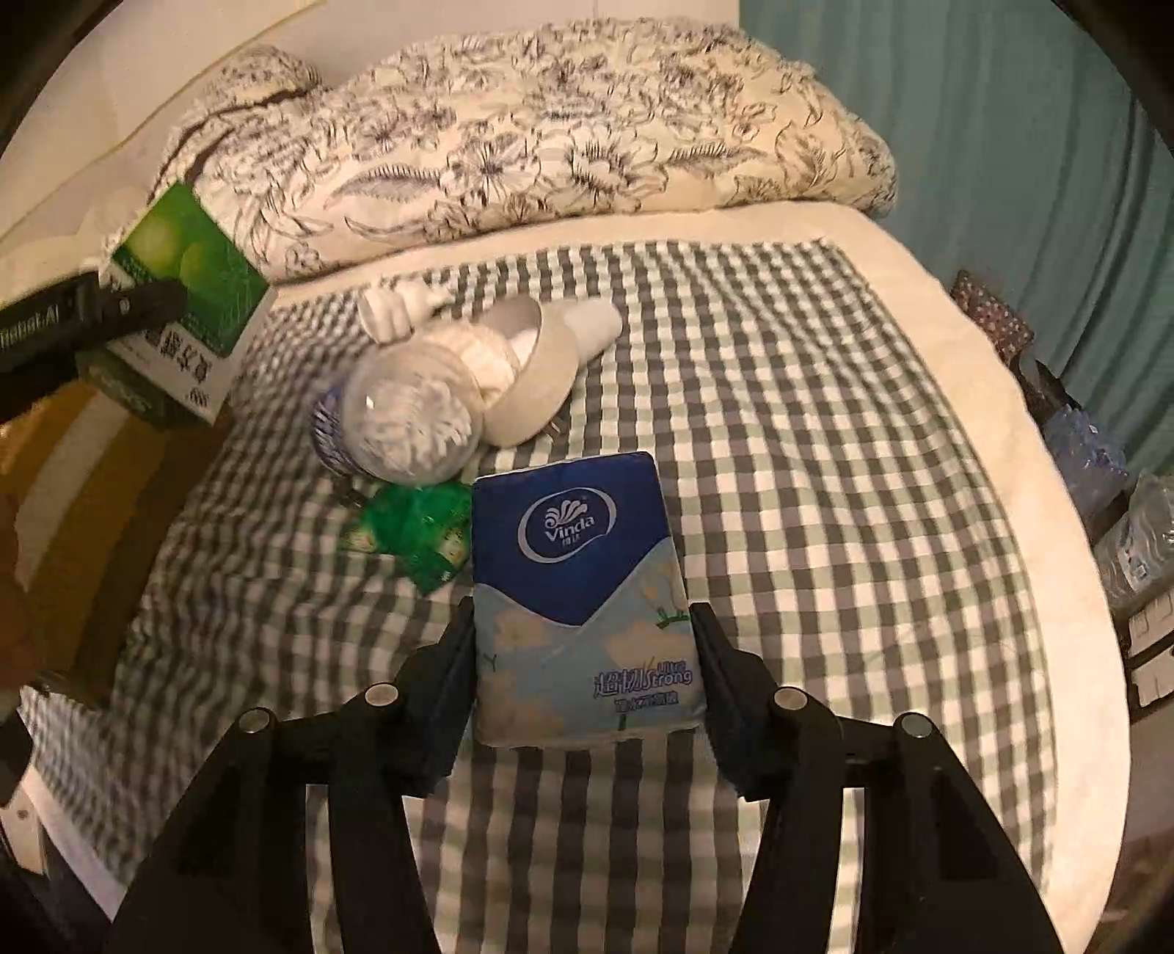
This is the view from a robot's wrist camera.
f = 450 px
The breadth of the tissue pack seen at column 580, row 602 is about 5.0 centimeters.
